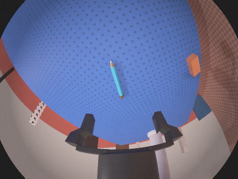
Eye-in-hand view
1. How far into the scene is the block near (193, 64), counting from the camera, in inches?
5.1
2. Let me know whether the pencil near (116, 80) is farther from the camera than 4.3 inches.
Yep.
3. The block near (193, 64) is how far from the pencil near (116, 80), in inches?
7.8
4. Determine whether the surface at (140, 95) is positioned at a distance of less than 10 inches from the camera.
Yep.
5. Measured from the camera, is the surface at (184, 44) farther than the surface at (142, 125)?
Nope.
